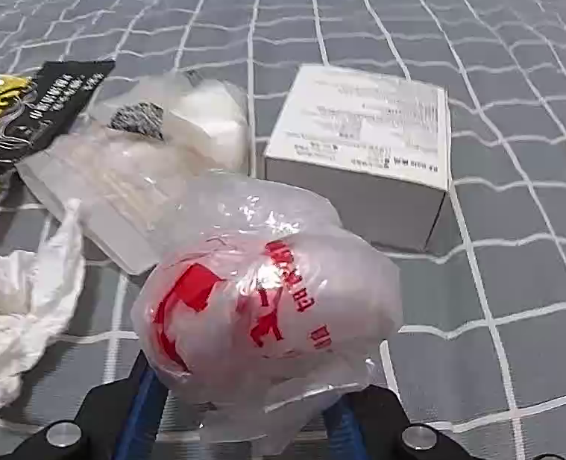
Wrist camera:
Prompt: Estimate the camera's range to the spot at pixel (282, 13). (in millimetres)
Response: Looks like 344 mm.

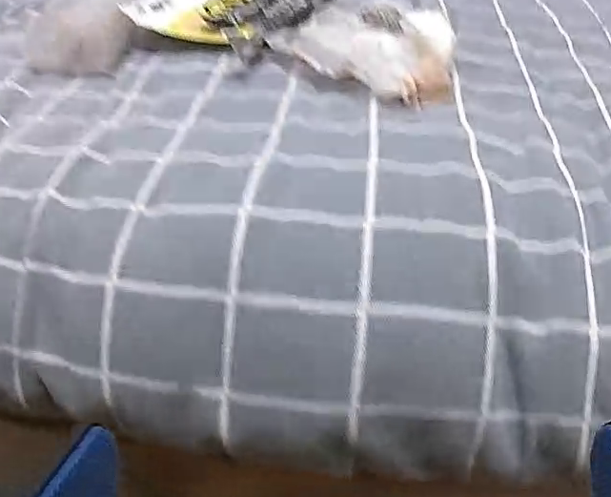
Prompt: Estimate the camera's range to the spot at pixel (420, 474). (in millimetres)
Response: Looks like 224 mm.

